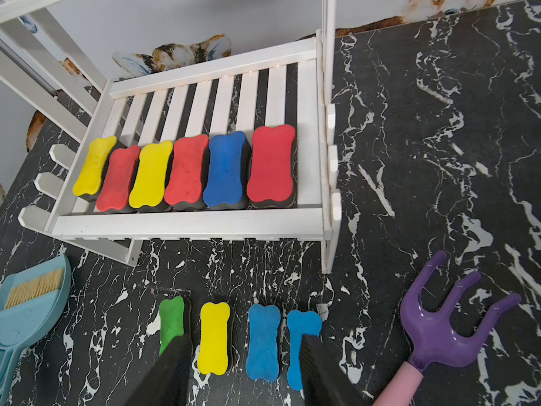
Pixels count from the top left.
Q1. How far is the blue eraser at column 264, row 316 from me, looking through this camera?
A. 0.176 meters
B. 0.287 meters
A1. B

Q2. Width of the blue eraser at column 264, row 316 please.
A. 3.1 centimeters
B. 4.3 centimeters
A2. A

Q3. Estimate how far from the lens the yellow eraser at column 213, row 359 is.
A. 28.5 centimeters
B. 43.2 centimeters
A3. A

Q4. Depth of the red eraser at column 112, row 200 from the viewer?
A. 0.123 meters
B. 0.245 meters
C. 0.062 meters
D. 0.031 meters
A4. B

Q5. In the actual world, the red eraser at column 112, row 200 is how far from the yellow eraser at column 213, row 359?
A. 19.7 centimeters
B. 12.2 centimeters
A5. A

